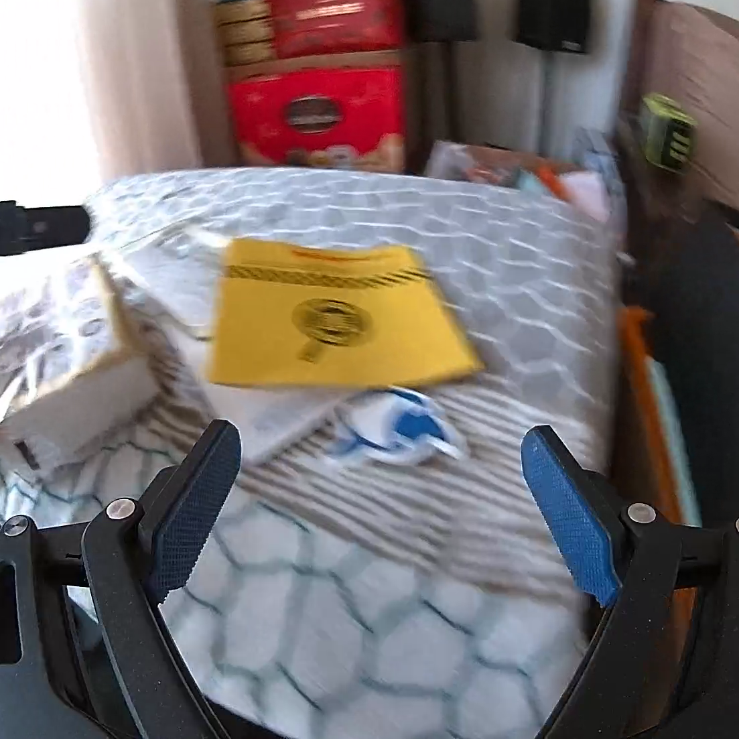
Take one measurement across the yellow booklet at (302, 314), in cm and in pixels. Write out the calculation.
Real size ~ 12.4 cm
Edges: (219, 310), (456, 323)
Size in pixels = sqrt((456 - 219)**2 + (323 - 310)**2) = 237 px
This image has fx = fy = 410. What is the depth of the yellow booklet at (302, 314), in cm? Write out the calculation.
Distance from the camera = focal length * real size / size in pixels = 410 * 12.4 / 237 = 21.5 cm
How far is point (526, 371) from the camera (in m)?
0.195
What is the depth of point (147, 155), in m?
0.636
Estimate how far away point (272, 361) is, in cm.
18.0
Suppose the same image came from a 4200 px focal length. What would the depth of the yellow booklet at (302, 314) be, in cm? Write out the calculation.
Distance from the camera = focal length * real size / size in pixels = 4200 * 12.4 / 237 = 219.7 cm
